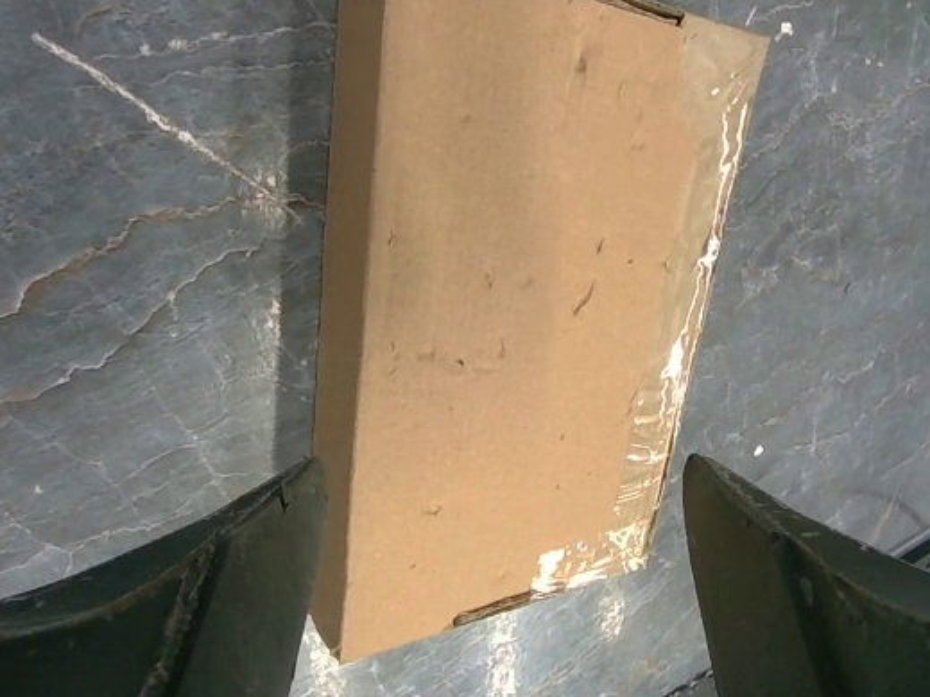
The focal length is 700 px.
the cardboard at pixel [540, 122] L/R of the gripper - right
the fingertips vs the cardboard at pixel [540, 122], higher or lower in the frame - lower
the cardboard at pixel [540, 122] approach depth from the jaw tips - 91 mm
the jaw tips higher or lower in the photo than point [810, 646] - higher
